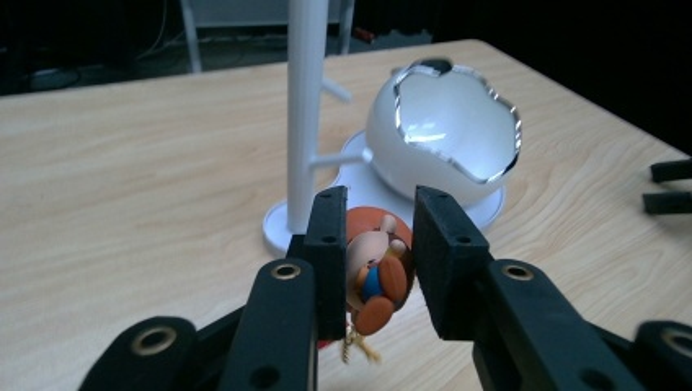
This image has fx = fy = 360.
Input: what's the real distance the point at column 302, row 123 to the egg bowl at column 444, row 136
[centimeters] Leave out the unit.
Output: 18.7
Input: Checking: how far is the spot at column 116, row 175 from my camera right now? [centimeters] Leave out the unit.
Output: 31.9
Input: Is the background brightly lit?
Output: No, the background is mostly dark, especially at the upper right.
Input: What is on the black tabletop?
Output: The tabletop is light wood, not black; it holds a white bowl and stand.
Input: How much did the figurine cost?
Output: Can't tell from the photo.
Input: Estimate the distance that separates the spot at column 250, row 116 and the spot at column 452, row 93. [centimeters] Leave out the unit.
Output: 22.5
